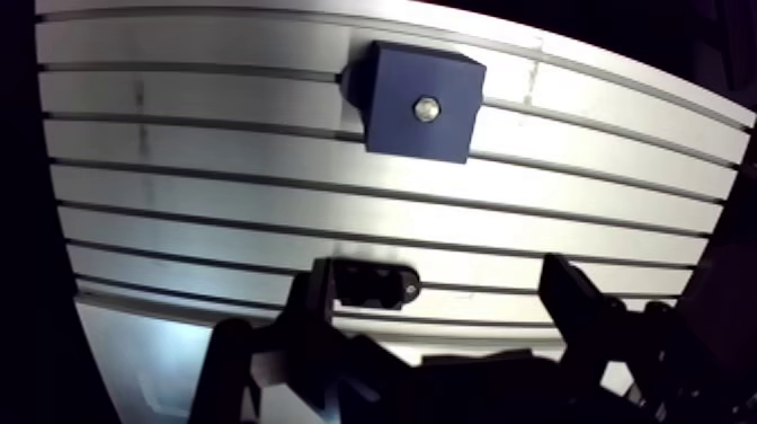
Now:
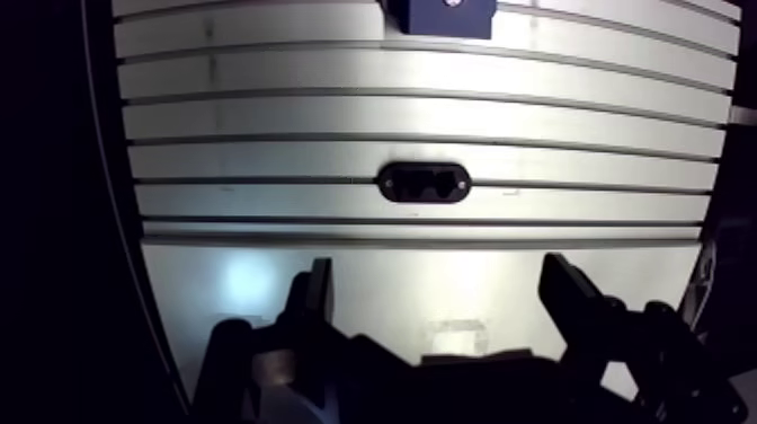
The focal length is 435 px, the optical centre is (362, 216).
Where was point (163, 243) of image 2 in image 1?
[99, 304]
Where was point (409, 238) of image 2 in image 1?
[349, 329]
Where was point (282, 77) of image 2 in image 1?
[219, 159]
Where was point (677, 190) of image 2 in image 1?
[644, 294]
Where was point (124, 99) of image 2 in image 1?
[52, 157]
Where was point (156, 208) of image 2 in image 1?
[89, 269]
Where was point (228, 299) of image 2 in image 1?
[164, 361]
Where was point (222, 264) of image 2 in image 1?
[157, 332]
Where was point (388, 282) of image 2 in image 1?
hidden
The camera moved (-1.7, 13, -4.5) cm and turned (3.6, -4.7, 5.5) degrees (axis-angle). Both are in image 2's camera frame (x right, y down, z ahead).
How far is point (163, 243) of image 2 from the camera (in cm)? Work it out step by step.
Same point in image 1: (99, 304)
Lens distortion: too large to triangulate
Depth by eye ≈ 50.9 cm
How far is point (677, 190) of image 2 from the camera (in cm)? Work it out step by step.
Same point in image 1: (644, 294)
Lens distortion: too large to triangulate
Depth by eye ≈ 48.3 cm
